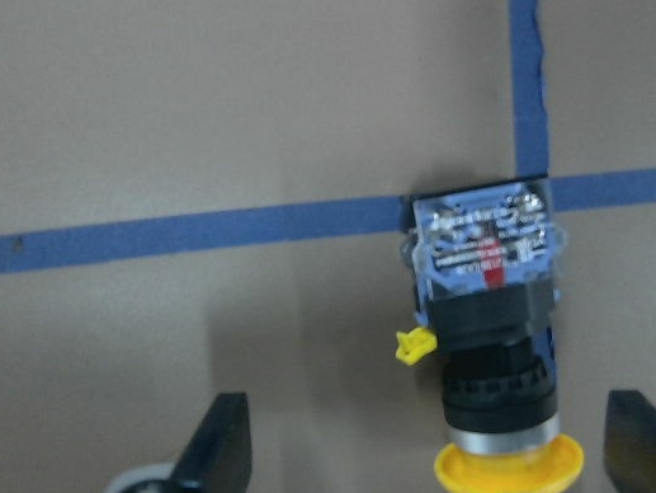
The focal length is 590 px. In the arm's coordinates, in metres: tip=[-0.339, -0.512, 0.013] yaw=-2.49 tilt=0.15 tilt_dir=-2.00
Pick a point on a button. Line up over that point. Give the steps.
Button: pixel (487, 330)
Going straight down, the gripper lands at: (417, 391)
Error right in the picture ~ 0.013 m
Error up in the picture ~ 0.024 m
Picture right, in the arm's axes = (cos(yaw), sin(yaw)) = (cos(-2.49), sin(-2.49)) = (-0.795, -0.606)
Picture up, in the arm's axes = (-sin(yaw), cos(yaw)) = (0.606, -0.795)
Move = error right * picture right + error up * picture up = 0.013 * (-0.795, -0.606) + 0.024 * (0.606, -0.795) = (0.004, -0.027) m
Target = tip + move = (-0.339, -0.512) + (0.004, -0.027) = (-0.335, -0.539) m
Length of the move = sqrt(0.004**2 + (-0.027)**2) = 0.027 m
Lined up before the move (within 0.02 m)? 0.027 >= 0.02, so no
